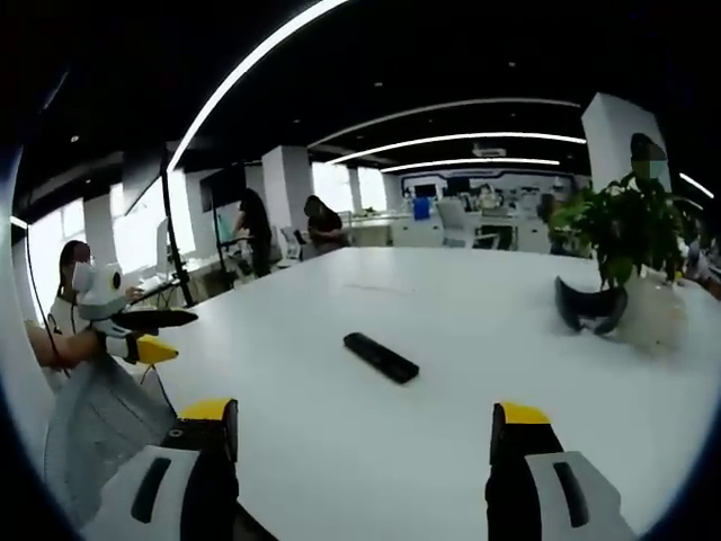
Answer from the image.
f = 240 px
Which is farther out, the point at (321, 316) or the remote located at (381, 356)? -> The point at (321, 316)
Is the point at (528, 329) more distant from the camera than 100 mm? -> Yes
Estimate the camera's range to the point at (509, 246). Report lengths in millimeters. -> Approx. 1974 mm
